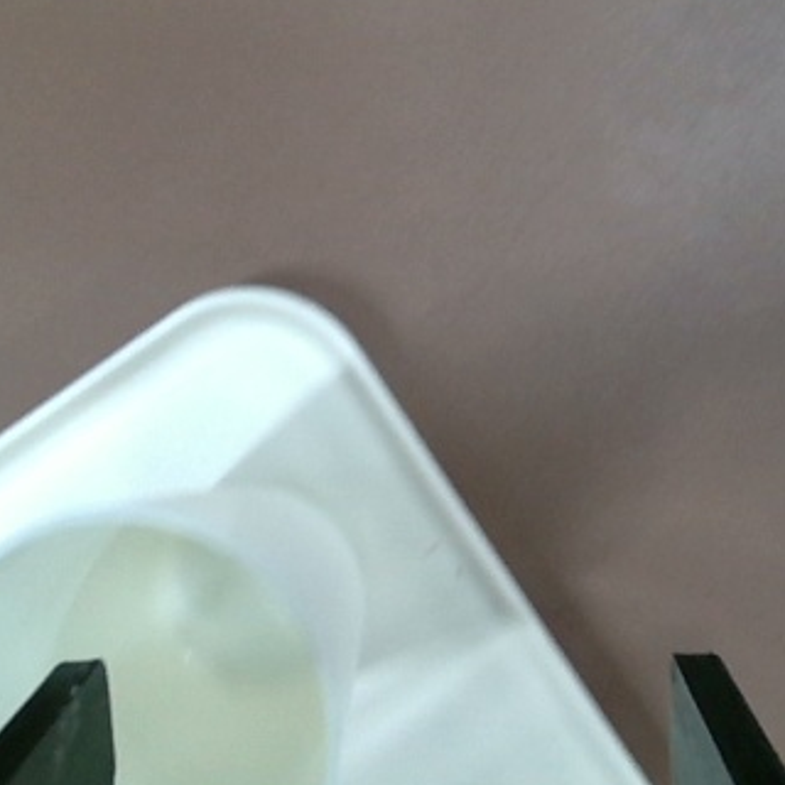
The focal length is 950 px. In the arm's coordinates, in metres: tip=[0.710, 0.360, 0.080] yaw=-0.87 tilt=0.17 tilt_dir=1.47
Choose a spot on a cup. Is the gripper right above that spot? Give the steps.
Cup: at (214, 602)
Going straight down, the gripper lands at: (443, 562)
Gap right in the picture ≈ -0.058 m
Gap up in the picture ≈ -0.010 m
Picture right, in the arm's axes = (cos(yaw), sin(yaw)) = (cos(-0.87), sin(-0.87)) = (0.645, -0.764)
Picture up, in the arm's axes = (-sin(yaw), cos(yaw)) = (0.764, 0.645)
Move = gap right * picture right + gap up * picture up = -0.058 * (0.645, -0.764) + (-0.010) * (0.764, 0.645) = (-0.045, 0.038) m
New position = tip + move = (0.710, 0.360) + (-0.045, 0.038) = (0.665, 0.398) m
Distance to move = sqrt((-0.045)^2 + 0.038^2) = 0.059 m
Lined up (within 0.02 m)? 0.059 >= 0.02, so no
